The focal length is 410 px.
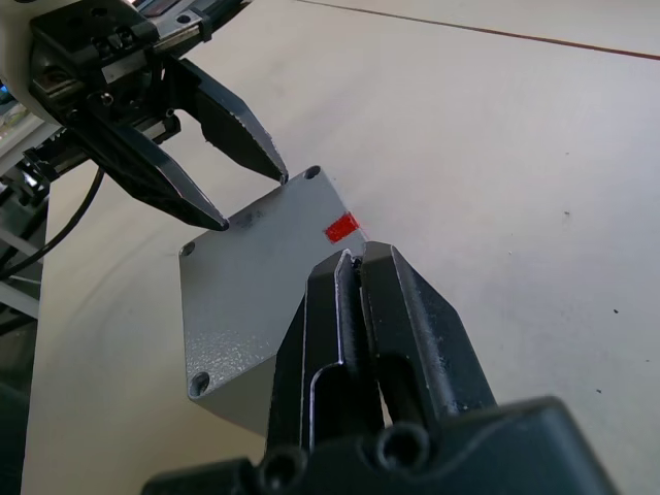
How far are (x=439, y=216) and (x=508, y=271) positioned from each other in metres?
0.044

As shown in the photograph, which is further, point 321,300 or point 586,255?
point 586,255

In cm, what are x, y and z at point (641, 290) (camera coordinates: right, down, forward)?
(11.5, 1.7, 14.6)

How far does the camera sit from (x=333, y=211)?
0.470ft

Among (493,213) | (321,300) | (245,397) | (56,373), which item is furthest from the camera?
(56,373)

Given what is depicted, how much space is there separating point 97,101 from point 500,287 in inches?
6.85

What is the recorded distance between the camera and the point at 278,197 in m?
0.158

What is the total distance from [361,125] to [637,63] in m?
0.165

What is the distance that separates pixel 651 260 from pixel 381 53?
0.261 meters

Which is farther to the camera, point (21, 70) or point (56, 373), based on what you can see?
point (56, 373)

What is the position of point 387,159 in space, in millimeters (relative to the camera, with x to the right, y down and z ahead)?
(33, -49, 234)

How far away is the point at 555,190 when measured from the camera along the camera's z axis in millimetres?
188

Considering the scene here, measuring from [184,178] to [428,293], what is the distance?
0.115 m

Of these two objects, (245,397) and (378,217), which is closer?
(245,397)

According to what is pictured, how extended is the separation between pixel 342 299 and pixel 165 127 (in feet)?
0.498

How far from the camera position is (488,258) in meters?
0.172

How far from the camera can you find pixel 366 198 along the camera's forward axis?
21.3cm

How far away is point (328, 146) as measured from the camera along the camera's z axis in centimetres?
26.3

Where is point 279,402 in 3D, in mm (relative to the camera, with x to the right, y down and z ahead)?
(-8, 26, 65)

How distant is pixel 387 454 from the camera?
5.3 cm

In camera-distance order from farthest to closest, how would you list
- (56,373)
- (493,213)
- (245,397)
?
1. (56,373)
2. (493,213)
3. (245,397)

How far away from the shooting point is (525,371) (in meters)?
0.136

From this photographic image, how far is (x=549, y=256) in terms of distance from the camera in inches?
6.49
